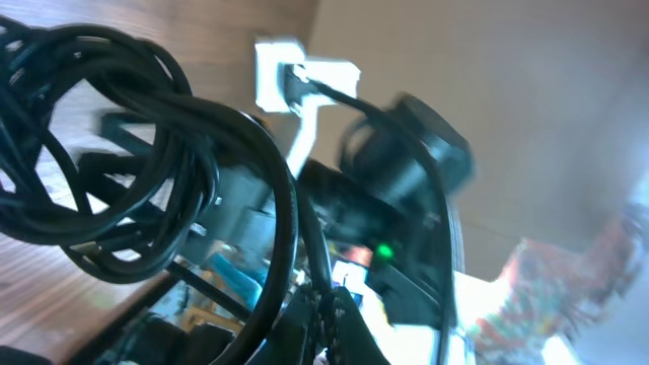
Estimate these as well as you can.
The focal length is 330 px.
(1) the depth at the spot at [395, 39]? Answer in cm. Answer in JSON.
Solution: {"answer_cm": 72.1}
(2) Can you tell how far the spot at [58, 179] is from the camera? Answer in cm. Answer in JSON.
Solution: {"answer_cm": 29.0}
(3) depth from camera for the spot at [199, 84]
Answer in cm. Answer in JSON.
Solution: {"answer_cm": 43.6}
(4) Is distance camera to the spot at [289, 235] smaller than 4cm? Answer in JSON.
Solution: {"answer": false}
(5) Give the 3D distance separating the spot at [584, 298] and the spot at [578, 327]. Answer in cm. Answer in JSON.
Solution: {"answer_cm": 24.6}
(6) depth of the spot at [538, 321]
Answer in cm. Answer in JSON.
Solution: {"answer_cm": 236.7}
